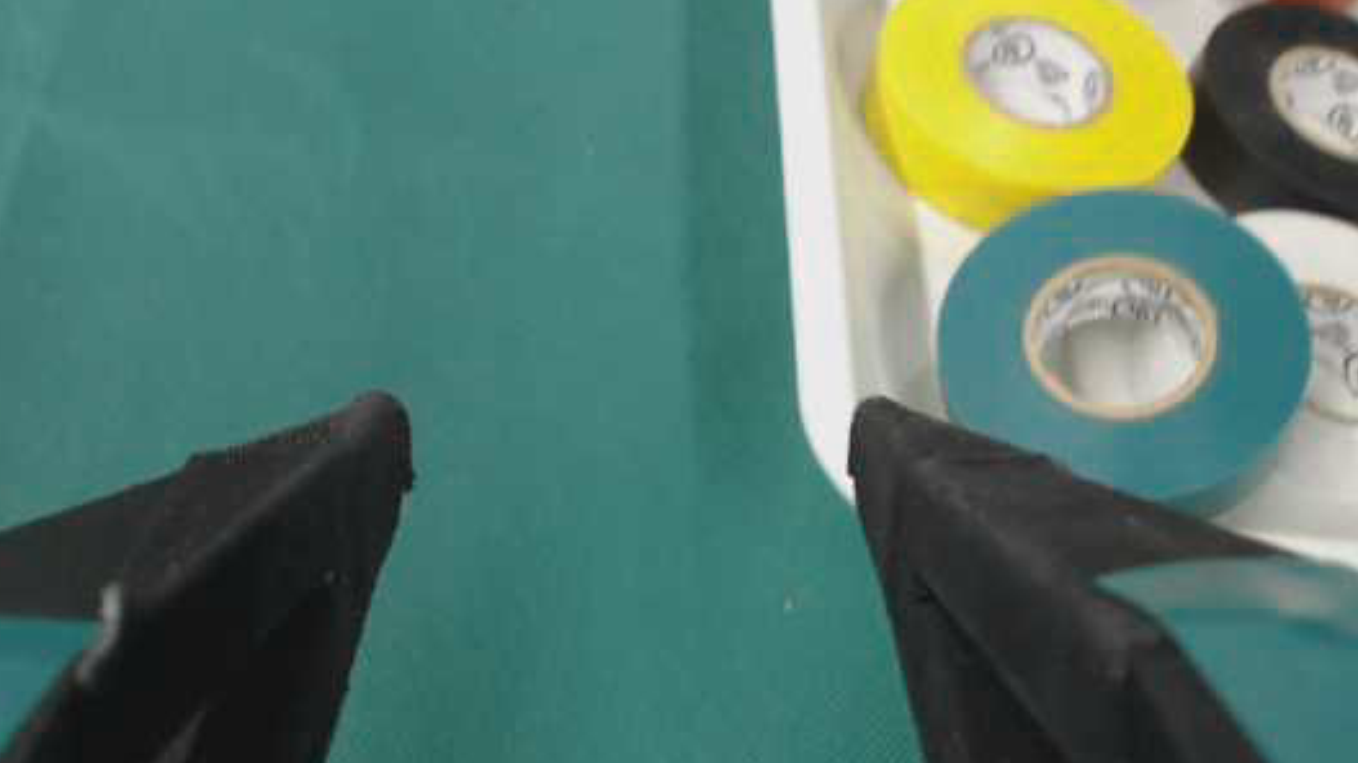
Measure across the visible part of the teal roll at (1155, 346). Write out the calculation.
Actual span ~ 6.9 cm
Edges: (964, 266), (1296, 406)
Span in pixels = sqrt((1296 - 964)**2 + (406 - 266)**2) = 360 px
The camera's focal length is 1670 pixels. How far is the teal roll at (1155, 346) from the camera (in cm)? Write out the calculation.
Depth = focal length * actual span / span in pixels = 1670 * 6.9 / 360 = 32.0 cm
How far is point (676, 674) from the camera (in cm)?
30.4
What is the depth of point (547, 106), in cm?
38.1
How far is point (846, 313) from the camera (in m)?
0.31
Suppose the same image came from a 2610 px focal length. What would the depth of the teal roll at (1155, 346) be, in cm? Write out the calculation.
Depth = focal length * actual span / span in pixels = 2610 * 6.9 / 360 = 50.0 cm
